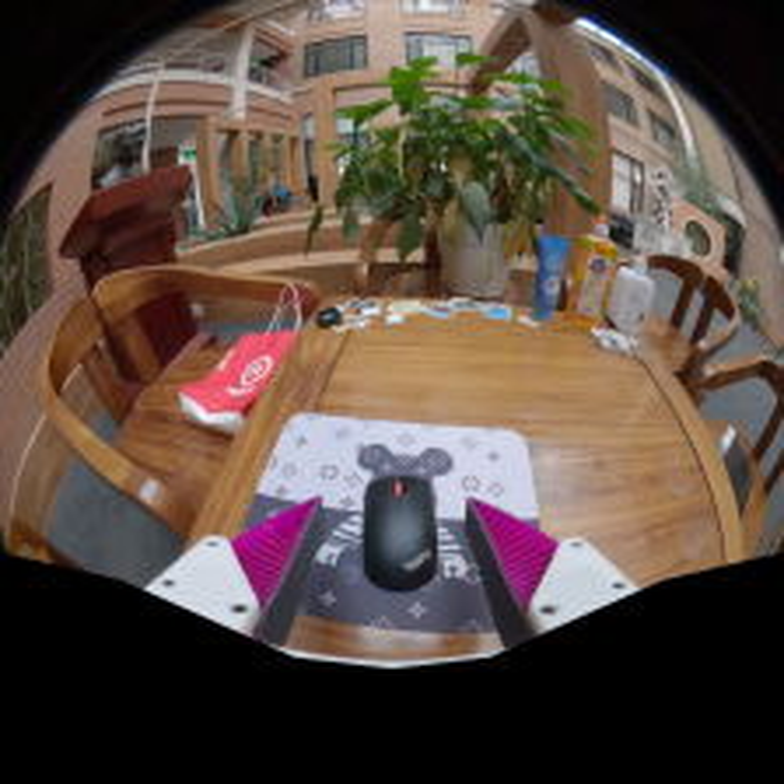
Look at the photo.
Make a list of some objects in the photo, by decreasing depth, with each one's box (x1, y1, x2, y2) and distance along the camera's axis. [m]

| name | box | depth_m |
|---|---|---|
| red tote bag | [178, 287, 301, 434] | 0.554 |
| paper sticker | [427, 301, 455, 318] | 0.536 |
| small black object | [315, 308, 343, 329] | 0.488 |
| white pump bottle | [606, 252, 654, 336] | 0.441 |
| blue bottle | [536, 234, 567, 322] | 0.427 |
| yellow bottle | [567, 217, 620, 329] | 0.403 |
| black computer mouse | [364, 476, 438, 592] | 0.195 |

